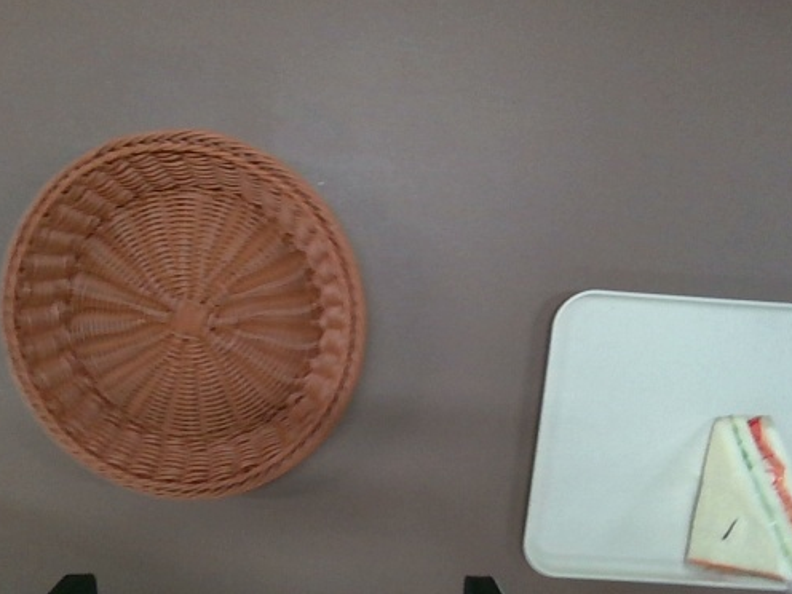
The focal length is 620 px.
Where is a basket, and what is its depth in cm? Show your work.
Position in the image: (184, 312)
Edge pixels: (169, 133), (197, 496)
Apparent span = sqrt((197 - 169)**2 + (496 - 133)**2) = 364 px
Real span ~ 28.8 cm
Distance from the camera = focal length * real span / apparent span = 620 * 28.8 / 364 = 49.1 cm
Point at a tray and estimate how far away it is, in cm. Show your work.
Position in the image: (644, 368)
Edge pixels: (678, 584), (695, 298)
Apparent span = sqrt((695 - 678)**2 + (584 - 298)**2) = 287 px
Real span ~ 26.9 cm
Distance from the camera = focal length * real span / apparent span = 620 * 26.9 / 287 = 58.1 cm
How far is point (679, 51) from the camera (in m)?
0.504
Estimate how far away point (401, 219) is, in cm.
53.0
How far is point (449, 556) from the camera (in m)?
0.585
